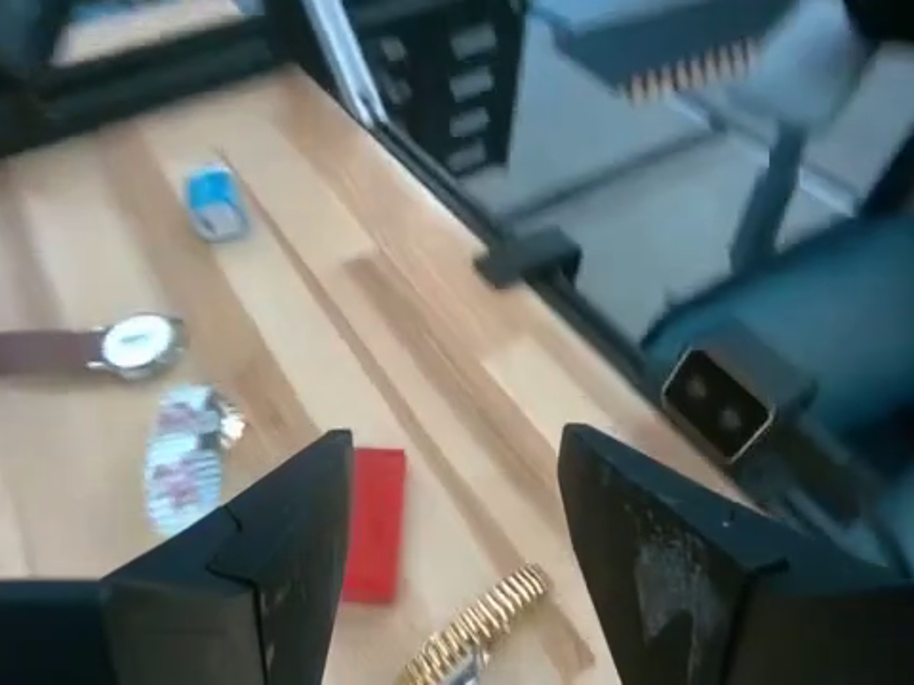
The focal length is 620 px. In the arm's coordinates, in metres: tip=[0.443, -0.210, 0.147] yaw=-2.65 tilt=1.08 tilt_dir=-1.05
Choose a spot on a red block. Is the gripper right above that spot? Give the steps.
Red block: at (376, 518)
Where the gripper would land: (461, 681)
Offset right in the picture ≈ -0.030 m
Offset up in the picture ≈ 0.056 m
Picture right, in the arm's axes = (cos(yaw), sin(yaw)) = (cos(-2.65), sin(-2.65)) = (-0.882, -0.472)
Picture up, in the arm's axes = (-sin(yaw), cos(yaw)) = (0.472, -0.882)
Move = offset right × picture right + offset up × picture up = -0.030 × (-0.882, -0.472) + 0.056 × (0.472, -0.882) = (0.053, -0.035) m
Goal = tip + move = (0.443, -0.210) + (0.053, -0.035) = (0.496, -0.245) m
Length of the move = √(0.053² + (-0.035)²) = 0.064 m
Lined up (within 0.02 m)? 0.064 ≥ 0.02, so no
